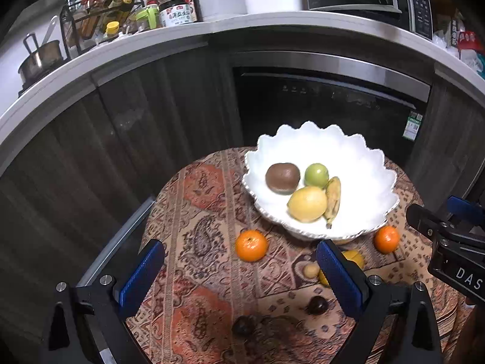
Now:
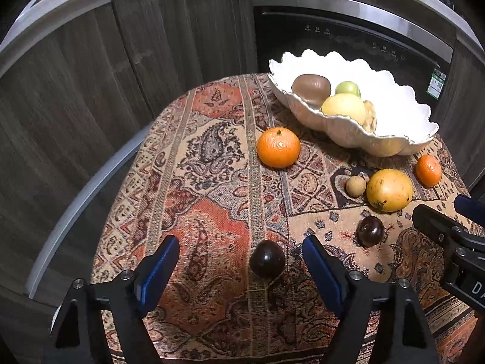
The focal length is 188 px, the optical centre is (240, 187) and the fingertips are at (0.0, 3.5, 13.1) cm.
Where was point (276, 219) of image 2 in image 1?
[249, 300]
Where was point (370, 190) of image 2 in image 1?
[320, 275]
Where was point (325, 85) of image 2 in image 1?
[295, 174]
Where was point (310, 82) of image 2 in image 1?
[280, 173]
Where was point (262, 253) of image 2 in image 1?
[238, 324]
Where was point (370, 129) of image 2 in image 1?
[332, 214]
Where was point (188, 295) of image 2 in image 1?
[196, 347]
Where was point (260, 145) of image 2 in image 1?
[236, 247]
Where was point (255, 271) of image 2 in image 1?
[236, 334]
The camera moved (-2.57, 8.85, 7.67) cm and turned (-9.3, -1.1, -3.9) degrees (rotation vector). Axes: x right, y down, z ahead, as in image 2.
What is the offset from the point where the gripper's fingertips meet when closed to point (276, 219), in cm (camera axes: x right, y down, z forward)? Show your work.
Match in image 1: (249, 300)
Lens distortion: too large to triangulate
Depth ≈ 17.1 cm
Right of the camera = (x - centre x) * depth / focal length = (276 - 240) * 17.1 / 188 = 3.3 cm
Down from the camera = (y - centre y) * depth / focal length = (219 - 187) * 17.1 / 188 = 2.9 cm
From the fingertips = (right, down, depth) - fingertips = (3.3, 2.9, 17.1) - (0.0, 3.5, 13.1) = (3.3, -0.6, 4.0) cm
Between the fingers? no
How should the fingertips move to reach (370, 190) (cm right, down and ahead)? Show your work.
Match in image 1: (320, 275)
Lens distortion: too large to triangulate
Depth ≈ 15.9 cm
Right of the camera ≈ 13.3 cm
Down from the camera ≈ 0.3 cm
From the fingertips = (right, down, depth) - fingertips = (13.3, 0.3, 15.9) - (0.0, 3.5, 13.1) = (13.3, -3.2, 2.8) cm
Between the fingers? no
